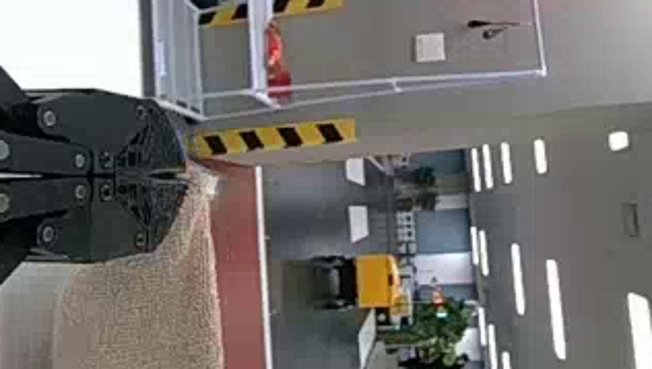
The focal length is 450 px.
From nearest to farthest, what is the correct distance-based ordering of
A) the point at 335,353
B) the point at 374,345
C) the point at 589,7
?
the point at 589,7 → the point at 335,353 → the point at 374,345

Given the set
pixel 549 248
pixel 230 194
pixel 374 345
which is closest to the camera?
pixel 230 194

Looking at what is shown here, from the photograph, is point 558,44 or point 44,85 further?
point 558,44

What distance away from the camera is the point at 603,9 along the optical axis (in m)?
1.782

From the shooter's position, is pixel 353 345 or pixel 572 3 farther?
pixel 353 345

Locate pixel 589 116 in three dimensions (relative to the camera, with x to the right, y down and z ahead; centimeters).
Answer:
(117.4, -30.4, 195.2)

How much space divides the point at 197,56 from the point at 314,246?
2.714m

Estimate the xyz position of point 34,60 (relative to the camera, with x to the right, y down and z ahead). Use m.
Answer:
(-0.223, -0.095, 0.341)

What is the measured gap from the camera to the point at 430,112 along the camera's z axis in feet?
6.335

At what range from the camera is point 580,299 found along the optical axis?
16.007 ft

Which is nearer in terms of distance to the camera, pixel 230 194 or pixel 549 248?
pixel 230 194

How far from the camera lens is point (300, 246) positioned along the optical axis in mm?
4018

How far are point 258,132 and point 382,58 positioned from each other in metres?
0.663

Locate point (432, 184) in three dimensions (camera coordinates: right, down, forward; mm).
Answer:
(3166, -4, 13236)

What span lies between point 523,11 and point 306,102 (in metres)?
1.003

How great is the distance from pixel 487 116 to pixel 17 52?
1.808 m

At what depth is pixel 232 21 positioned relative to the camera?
2150 mm

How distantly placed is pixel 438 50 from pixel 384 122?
0.390 meters

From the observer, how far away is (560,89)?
5.917 feet

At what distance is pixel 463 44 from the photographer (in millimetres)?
1909

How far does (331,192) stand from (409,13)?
360.1 centimetres

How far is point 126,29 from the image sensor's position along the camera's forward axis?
1.478 ft

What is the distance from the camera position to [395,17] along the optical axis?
1987 mm
